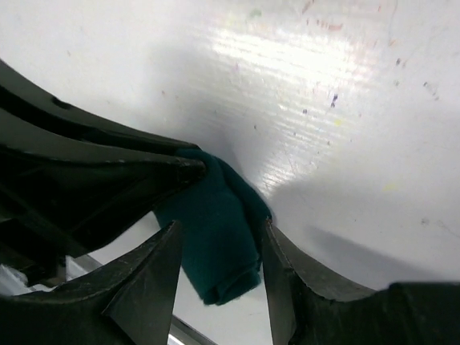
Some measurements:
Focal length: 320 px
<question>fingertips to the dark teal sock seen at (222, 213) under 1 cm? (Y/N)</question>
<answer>N.</answer>
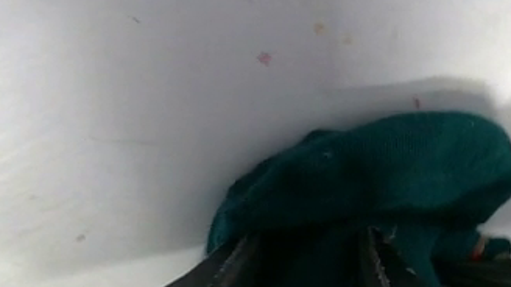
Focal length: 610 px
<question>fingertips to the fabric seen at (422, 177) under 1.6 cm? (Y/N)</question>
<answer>N.</answer>
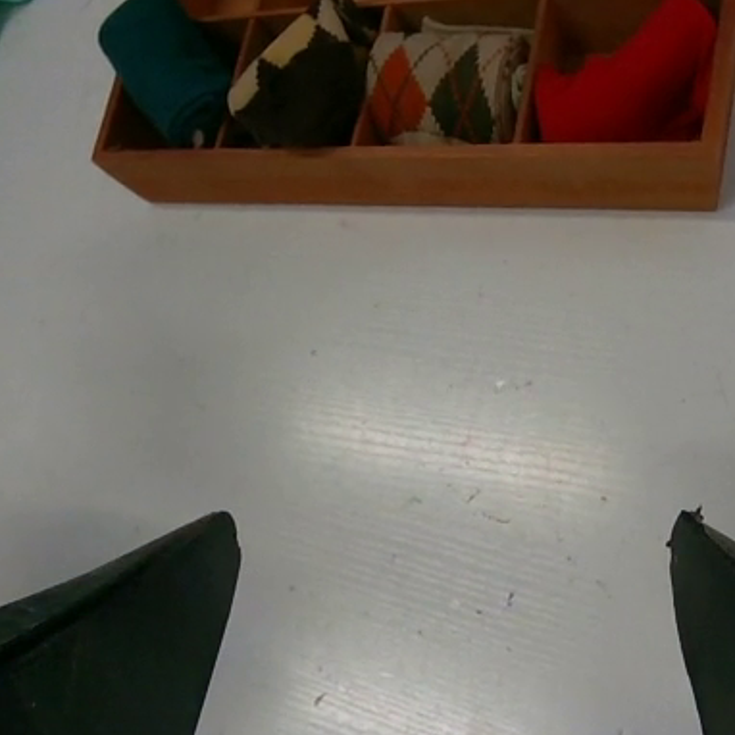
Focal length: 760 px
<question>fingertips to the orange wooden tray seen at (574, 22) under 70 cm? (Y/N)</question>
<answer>Y.</answer>
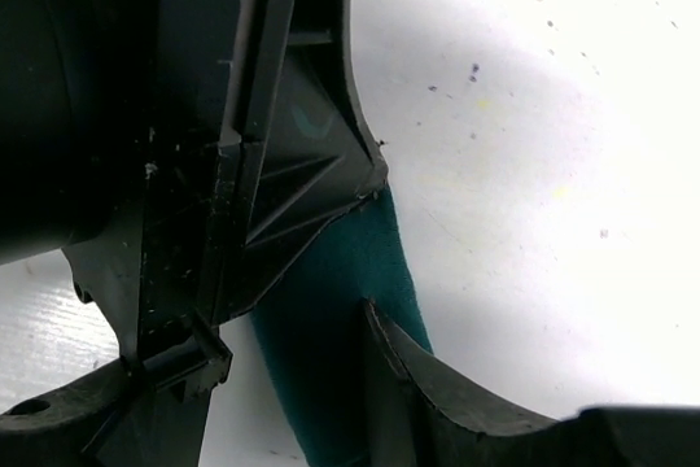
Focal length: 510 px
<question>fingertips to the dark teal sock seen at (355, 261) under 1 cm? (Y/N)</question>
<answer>N.</answer>
